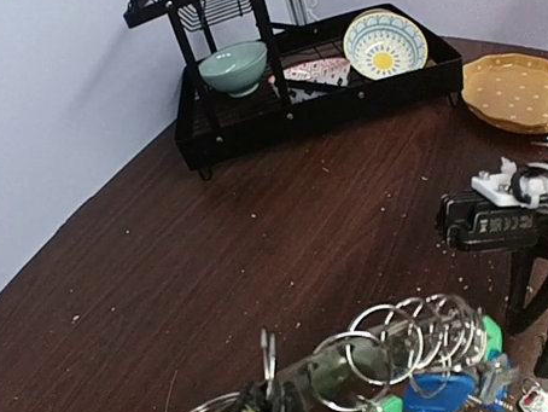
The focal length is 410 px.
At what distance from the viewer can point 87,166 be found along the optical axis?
598 millimetres

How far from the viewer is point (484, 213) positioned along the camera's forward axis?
0.583 ft

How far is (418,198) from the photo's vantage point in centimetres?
43.2

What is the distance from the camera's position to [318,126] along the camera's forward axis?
52.6cm

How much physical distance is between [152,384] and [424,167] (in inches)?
15.09

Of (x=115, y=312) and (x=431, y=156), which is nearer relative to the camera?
(x=115, y=312)

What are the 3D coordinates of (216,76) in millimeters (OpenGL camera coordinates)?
(-89, 201, -607)

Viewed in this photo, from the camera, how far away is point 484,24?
661 mm

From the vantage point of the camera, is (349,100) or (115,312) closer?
(115,312)

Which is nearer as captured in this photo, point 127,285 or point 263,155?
point 127,285

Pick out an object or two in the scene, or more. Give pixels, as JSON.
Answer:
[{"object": "silver ring", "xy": [412, 341]}]

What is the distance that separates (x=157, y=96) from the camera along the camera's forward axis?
2.205 ft

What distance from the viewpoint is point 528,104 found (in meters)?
0.476

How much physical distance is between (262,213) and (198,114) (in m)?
0.274

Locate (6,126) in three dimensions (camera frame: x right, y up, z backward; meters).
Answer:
(-0.373, 0.108, -0.474)

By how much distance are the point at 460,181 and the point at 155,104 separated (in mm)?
506

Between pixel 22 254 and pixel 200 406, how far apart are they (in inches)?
15.36

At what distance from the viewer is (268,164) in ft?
1.780
